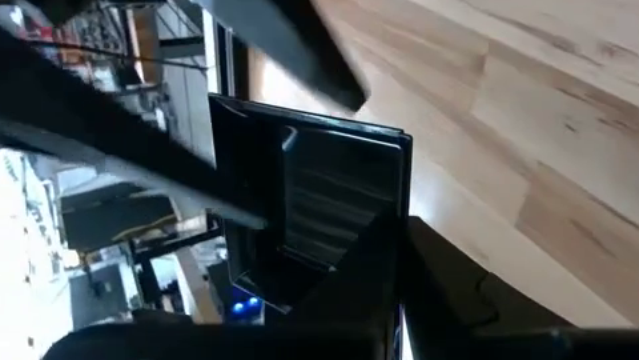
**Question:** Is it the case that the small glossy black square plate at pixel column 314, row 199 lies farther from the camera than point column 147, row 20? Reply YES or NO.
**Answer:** NO

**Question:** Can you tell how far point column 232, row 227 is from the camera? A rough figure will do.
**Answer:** ~134mm

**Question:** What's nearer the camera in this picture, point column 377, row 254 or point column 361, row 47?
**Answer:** point column 377, row 254

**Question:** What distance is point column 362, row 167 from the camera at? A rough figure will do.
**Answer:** ~111mm

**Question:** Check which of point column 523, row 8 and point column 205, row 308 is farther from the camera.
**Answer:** point column 205, row 308

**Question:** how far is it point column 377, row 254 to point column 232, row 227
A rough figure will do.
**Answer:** ~63mm

